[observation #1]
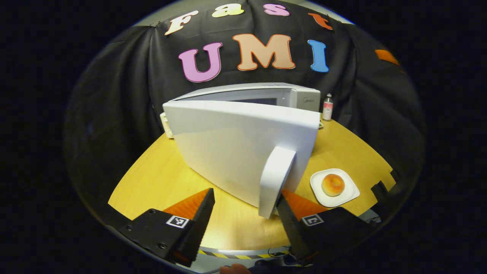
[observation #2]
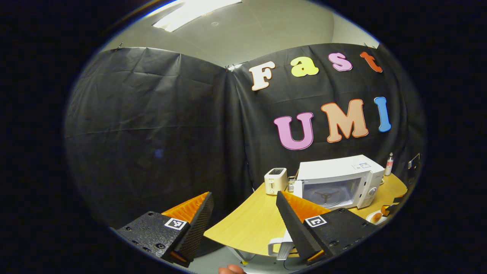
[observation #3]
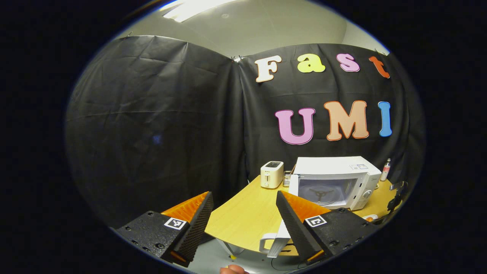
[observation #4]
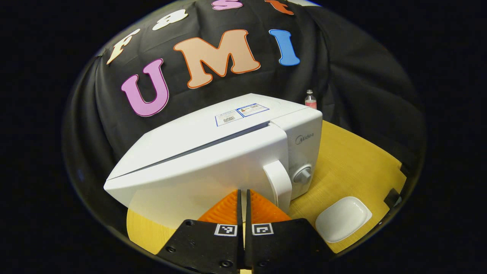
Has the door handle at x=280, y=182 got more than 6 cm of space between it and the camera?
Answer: yes
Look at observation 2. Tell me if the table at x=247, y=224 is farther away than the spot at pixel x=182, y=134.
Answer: no
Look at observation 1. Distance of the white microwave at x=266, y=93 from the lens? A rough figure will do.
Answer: about 27 cm
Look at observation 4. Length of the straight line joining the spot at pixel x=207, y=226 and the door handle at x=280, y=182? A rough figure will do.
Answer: about 9 cm
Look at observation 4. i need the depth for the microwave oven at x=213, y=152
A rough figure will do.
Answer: about 12 cm
